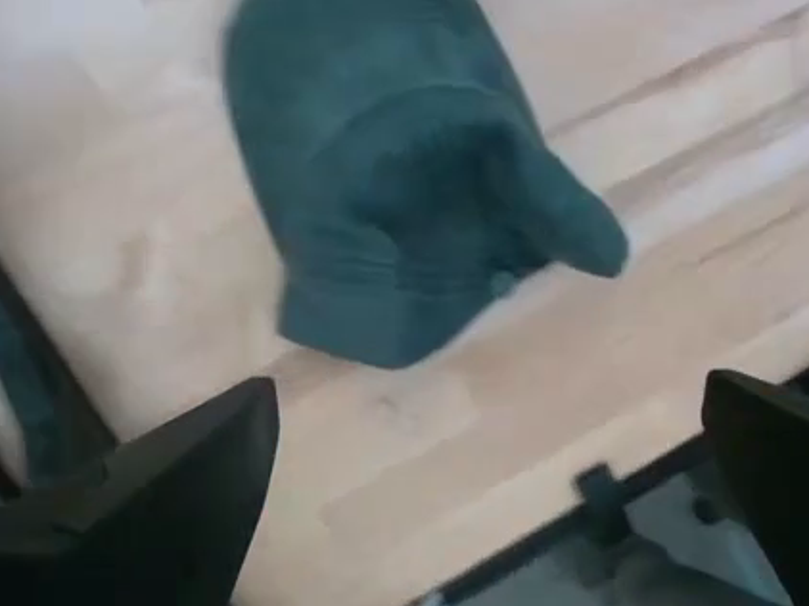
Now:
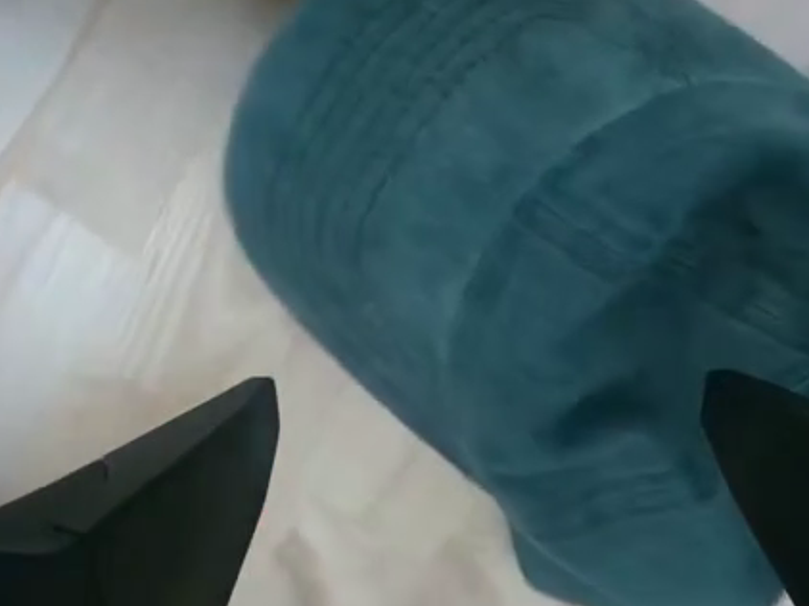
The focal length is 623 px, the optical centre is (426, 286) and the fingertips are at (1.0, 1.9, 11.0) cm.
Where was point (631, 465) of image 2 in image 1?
[378, 254]
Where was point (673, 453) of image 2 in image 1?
[399, 256]
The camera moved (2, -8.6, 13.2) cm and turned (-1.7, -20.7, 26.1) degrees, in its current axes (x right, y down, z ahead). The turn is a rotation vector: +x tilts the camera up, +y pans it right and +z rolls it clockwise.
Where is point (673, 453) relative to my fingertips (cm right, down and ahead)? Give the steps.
In image 1: (399, 256)
Lens distortion: small
With the camera's turn undone = (399, 256) rotated by (1.7, 20.7, -26.1) degrees = (607, 199)
Shift in y = 199 - 453 = -254 px
Pixels from centre = 199 - 286 = -87 px
Depth = (focal length * move down - pixels from centre * move ahead) / shift = (623 * (-8.6) - (-87) * 13.2) / (-254) = (-5357.8 - (-1148.4)) / (-254) = -4209.4 / (-254) = 16.6 cm
Right of the camera = (x - centre x) * depth / focal length = (673 - 426) * 16.6 / 623 = 6.6 cm
Down from the camera = (y - centre y) * depth / focal length = (453 - 286) * 16.6 / 623 = 4.4 cm
Offset = (right, down, depth) - fingertips = (6.6, 4.4, 16.6) - (1.0, 1.9, 11.0) = (5.6, 2.5, 5.6) cm
Between the fingers? no
